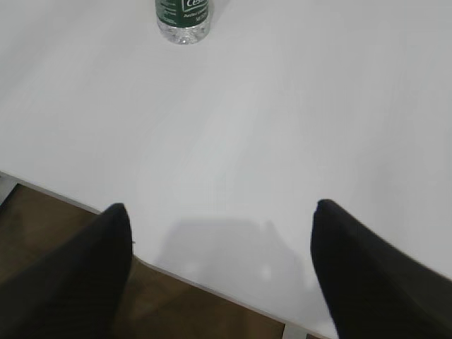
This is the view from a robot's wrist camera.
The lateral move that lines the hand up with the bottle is 0.037m left.
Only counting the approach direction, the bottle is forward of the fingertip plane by 0.284m.
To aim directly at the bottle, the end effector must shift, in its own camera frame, up.
